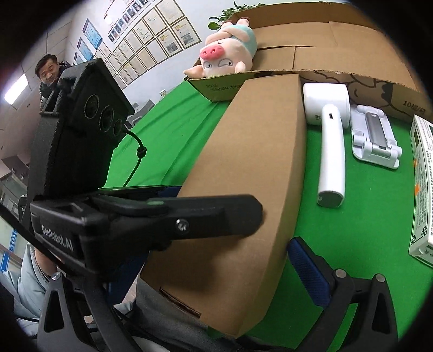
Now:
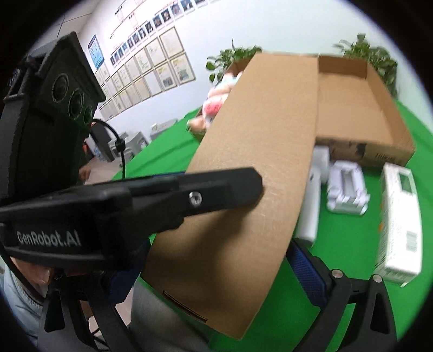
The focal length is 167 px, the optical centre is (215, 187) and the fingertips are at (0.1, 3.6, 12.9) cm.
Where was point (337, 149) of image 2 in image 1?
[358, 89]
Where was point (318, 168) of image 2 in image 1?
[338, 107]
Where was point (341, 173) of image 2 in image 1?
[365, 117]
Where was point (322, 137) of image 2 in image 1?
[340, 73]
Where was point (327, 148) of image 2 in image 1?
[346, 89]
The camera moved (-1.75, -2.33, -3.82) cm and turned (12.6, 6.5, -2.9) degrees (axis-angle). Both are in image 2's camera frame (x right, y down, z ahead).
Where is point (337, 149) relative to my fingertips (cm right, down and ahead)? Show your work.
Same point in image 1: (358, 89)
Lens distortion: too large to triangulate
Estimated depth ≈ 20.1 cm
Right of the camera ≈ 18.5 cm
Down from the camera ≈ -5.8 cm
Offset = (right, down, depth) - fingertips = (18.5, -5.8, 20.1) - (0.1, 3.6, 12.9) = (18.4, -9.4, 7.2) cm
Between the fingers? no
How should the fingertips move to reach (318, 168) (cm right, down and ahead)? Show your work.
Same point in image 1: (338, 107)
Lens distortion: too large to triangulate
Estimated depth ≈ 19.8 cm
Right of the camera ≈ 14.1 cm
Down from the camera ≈ -2.7 cm
Offset = (right, down, depth) - fingertips = (14.1, -2.7, 19.8) - (0.1, 3.6, 12.9) = (14.0, -6.3, 6.9) cm
Between the fingers? no
